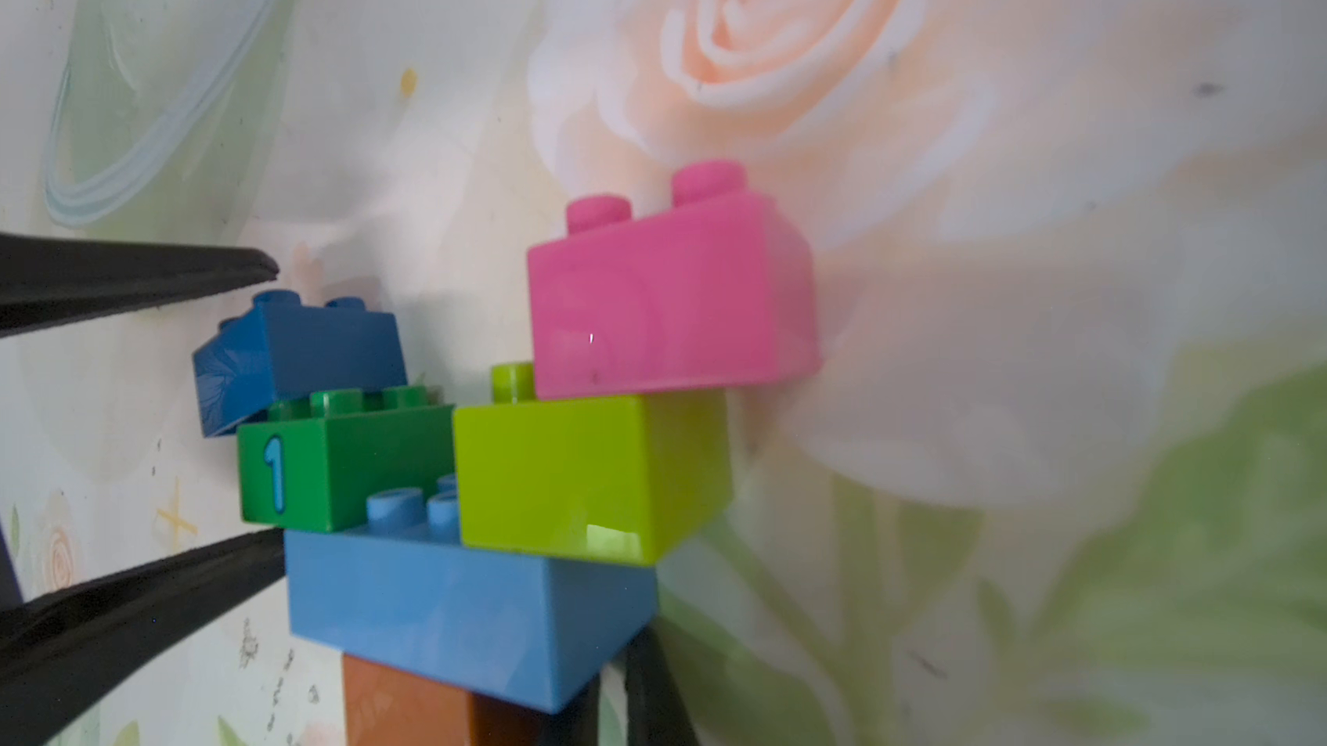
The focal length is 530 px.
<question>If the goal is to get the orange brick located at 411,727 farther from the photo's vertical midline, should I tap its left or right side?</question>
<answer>right</answer>
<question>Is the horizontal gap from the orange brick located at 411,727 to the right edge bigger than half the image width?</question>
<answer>yes</answer>
